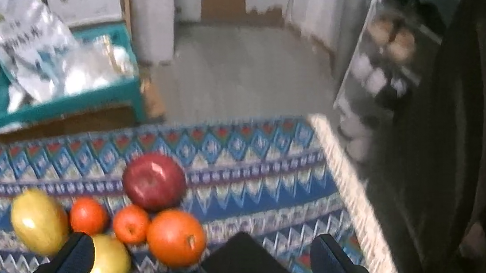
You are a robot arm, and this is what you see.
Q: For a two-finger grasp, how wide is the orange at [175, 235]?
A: 61 mm
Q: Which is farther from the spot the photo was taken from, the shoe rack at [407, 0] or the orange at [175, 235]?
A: the shoe rack
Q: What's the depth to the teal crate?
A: 530 mm
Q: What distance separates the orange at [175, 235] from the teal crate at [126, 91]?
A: 364 mm
